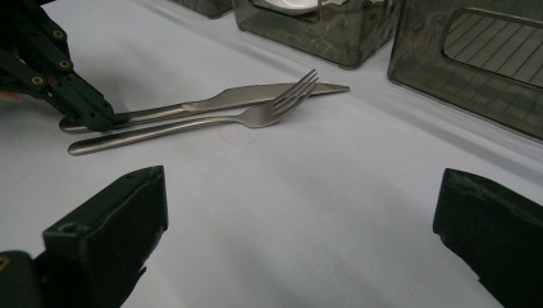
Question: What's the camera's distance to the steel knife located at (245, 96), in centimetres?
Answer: 21.6 centimetres

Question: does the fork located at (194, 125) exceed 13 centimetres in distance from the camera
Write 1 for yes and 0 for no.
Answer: 1

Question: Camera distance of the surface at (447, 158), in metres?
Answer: 0.161 metres

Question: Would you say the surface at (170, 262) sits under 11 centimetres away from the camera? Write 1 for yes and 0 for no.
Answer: 0

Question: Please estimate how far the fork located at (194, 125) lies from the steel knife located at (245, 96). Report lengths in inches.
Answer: 1.8 inches

